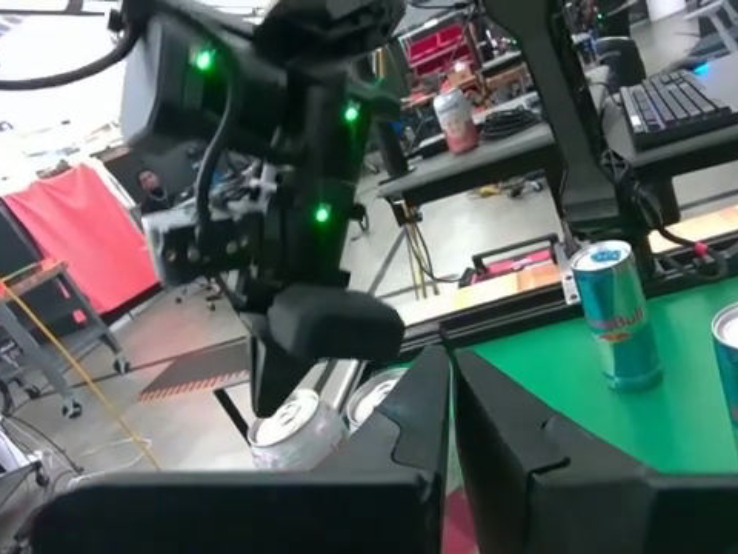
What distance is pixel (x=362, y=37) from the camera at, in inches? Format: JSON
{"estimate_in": 11.1}
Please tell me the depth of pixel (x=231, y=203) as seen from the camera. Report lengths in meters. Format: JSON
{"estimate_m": 0.280}
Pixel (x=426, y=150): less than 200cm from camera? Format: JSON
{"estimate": true}
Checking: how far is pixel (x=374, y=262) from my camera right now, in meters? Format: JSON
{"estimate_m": 3.616}
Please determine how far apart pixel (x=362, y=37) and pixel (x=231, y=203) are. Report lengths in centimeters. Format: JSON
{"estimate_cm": 11.9}
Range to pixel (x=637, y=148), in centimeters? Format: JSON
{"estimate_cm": 81.1}
